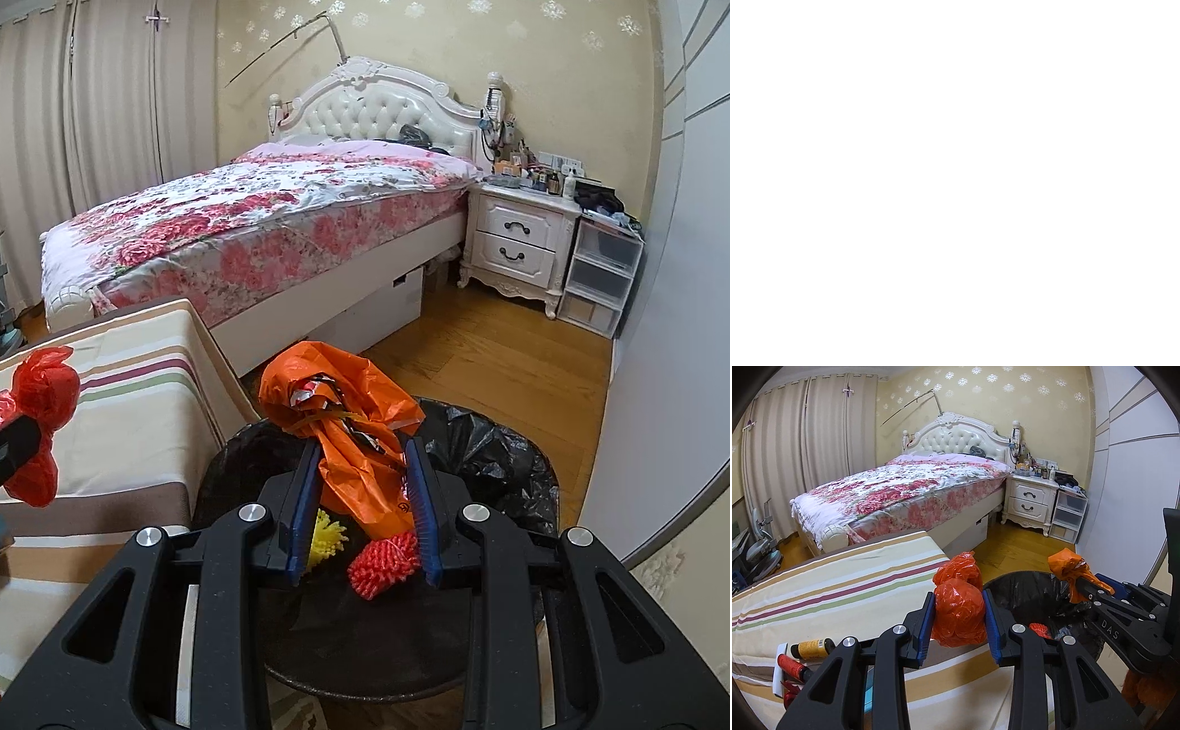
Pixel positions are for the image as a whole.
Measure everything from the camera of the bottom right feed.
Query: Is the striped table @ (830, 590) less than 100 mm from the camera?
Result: no
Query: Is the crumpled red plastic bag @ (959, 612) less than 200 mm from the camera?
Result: yes
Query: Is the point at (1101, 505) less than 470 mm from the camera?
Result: no
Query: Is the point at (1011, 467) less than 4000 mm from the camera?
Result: yes
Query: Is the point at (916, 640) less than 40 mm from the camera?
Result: no
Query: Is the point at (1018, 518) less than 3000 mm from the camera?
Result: yes
